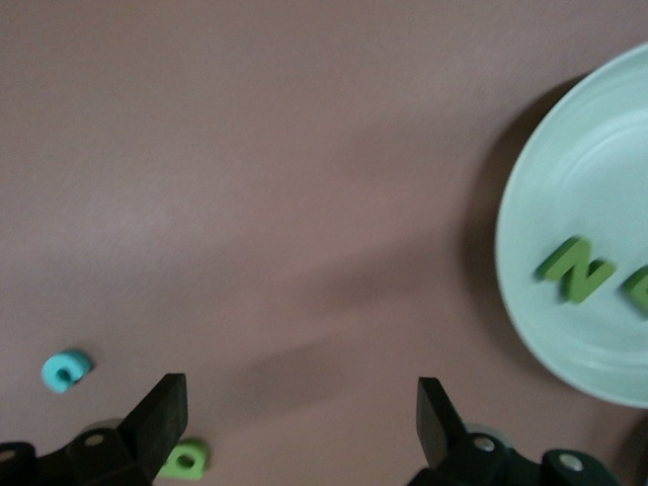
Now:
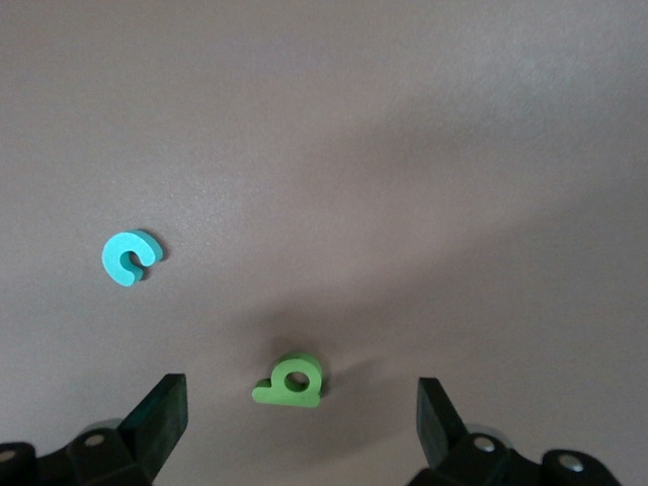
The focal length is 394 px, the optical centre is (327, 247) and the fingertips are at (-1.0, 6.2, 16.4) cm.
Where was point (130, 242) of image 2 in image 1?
[62, 362]
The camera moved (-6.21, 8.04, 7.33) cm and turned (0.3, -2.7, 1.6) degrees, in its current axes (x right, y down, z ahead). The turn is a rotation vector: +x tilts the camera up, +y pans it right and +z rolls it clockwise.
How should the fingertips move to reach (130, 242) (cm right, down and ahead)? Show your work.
Same point in image 1: (62, 362)
Lens distortion: small
Corrected for the turn = (62, 362) rotated by (-0.3, 2.7, -1.6) degrees = (91, 368)
Parallax in y = 368 - 242 = 126 px
Pixels from centre = 368 - 247 = 121 px
Depth = (focal length × move down - pixels from centre × move ahead) / parallax = (394 × 8.04 - 121 × 7.33) / 126 = (3167.76 - 886.93) / 126 = 2280.83 / 126 = 18.1 cm
Right of the camera = (x - centre x) × depth / focal length = (130 - 327) × 18.1 / 394 = -9.1 cm
Down from the camera = (y - centre y) × depth / focal length = (242 - 247) × 18.1 / 394 = -0.2 cm
Offset = (right, down, depth) - fingertips = (-9.1, -0.2, 18.1) - (-1.0, 6.2, 16.4) = (-8.1, -6.4, 1.7) cm
Would closing now pinch that exact spot? no
